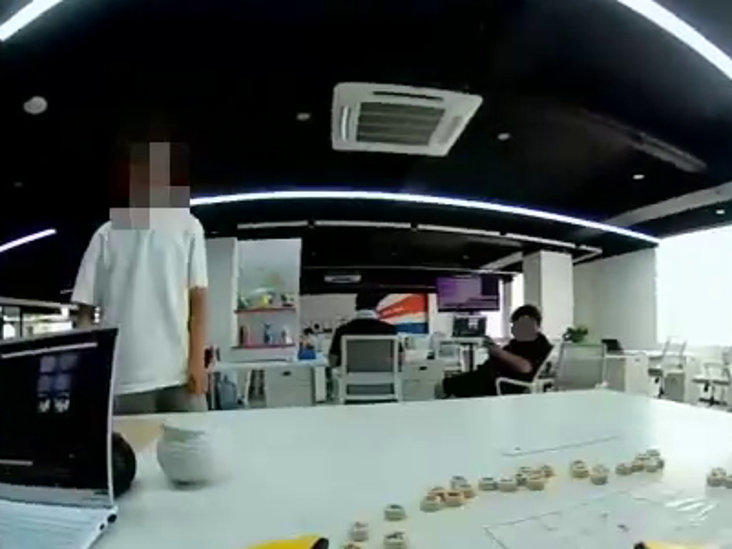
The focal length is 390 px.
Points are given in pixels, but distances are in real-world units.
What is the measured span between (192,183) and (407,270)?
3.880 meters

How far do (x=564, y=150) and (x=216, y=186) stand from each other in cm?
351.5

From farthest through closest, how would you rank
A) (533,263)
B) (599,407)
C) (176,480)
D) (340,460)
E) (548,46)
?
1. (533,263)
2. (548,46)
3. (599,407)
4. (340,460)
5. (176,480)

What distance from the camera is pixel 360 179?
4.087 metres

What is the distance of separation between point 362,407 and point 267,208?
439.7cm

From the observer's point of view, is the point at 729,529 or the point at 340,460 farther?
the point at 340,460

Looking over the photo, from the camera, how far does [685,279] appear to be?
4047 millimetres

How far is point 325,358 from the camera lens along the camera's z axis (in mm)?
3712

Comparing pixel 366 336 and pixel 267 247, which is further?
pixel 267 247

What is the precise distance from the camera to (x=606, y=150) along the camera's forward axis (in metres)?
2.985

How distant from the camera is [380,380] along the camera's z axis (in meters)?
2.844

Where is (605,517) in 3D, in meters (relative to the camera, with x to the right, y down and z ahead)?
(0.258, 0.264, 0.301)

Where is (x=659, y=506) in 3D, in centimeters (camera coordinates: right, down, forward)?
(34.0, 26.3, 29.2)

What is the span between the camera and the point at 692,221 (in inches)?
151.43

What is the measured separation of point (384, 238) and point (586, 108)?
4.071 m

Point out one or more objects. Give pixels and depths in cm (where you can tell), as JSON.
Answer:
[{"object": "pale chessboard sheet", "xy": [625, 537], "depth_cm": 25.0}, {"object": "laptop", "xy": [31, 445]}, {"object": "white table", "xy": [314, 482], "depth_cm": 50.5}, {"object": "standing person", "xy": [150, 289], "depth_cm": 124.4}]

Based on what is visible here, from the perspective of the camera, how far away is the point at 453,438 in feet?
2.314

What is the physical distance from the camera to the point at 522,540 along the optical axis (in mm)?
291
